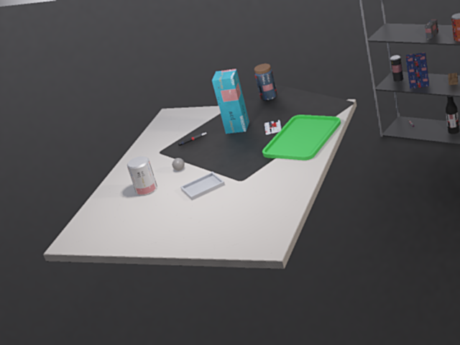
- depth to point column 400, row 129 (meters): 4.63
- the box at column 231, row 100 depth from viewpoint (meters): 2.94
- distance from camera to point column 203, row 190 (meters): 2.68
- point column 431, row 83 z-depth (meters): 4.40
- distance camera to the ball at column 178, row 164 (meters): 2.83
